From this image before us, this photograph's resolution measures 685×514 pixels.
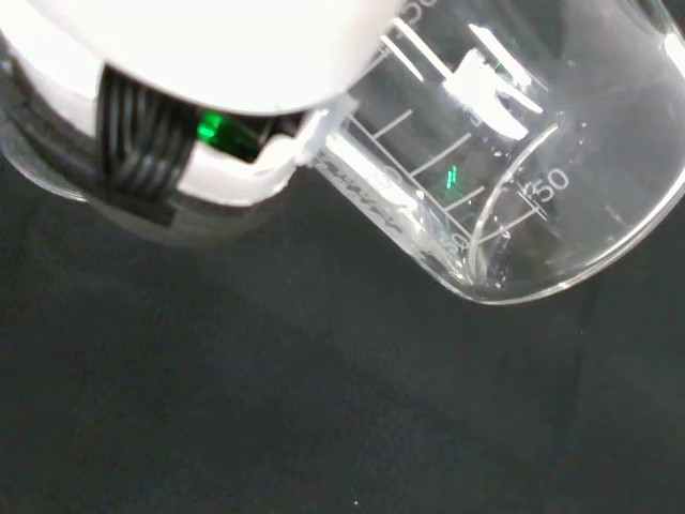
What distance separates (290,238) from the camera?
254mm

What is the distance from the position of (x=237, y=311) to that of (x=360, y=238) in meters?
0.06

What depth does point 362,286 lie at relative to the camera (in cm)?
26.3

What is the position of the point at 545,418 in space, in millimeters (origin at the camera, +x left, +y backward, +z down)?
(-87, -288, 70)

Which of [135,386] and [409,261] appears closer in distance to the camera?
[135,386]

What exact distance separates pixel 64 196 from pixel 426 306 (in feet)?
0.47

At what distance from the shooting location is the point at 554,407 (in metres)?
0.29

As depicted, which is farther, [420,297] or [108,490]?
[420,297]

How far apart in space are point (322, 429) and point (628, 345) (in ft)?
0.54

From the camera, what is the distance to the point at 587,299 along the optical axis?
31.4 centimetres

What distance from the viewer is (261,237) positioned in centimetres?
24.9

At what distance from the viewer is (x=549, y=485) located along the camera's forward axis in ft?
0.92

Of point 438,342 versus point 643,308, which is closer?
point 438,342

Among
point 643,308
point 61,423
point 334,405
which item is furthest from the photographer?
point 643,308

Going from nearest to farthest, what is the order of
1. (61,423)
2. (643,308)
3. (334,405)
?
(61,423)
(334,405)
(643,308)

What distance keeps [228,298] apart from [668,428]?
22.4 centimetres

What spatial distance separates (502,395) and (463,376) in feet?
0.07

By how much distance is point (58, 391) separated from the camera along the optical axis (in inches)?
8.19

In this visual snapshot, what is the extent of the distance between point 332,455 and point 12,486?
0.10 metres

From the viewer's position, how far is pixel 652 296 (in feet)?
1.09

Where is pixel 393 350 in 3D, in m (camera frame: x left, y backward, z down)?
(-0.019, -0.263, 0.037)

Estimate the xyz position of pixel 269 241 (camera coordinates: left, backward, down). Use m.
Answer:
(0.029, -0.250, -0.006)

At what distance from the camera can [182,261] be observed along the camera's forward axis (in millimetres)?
234
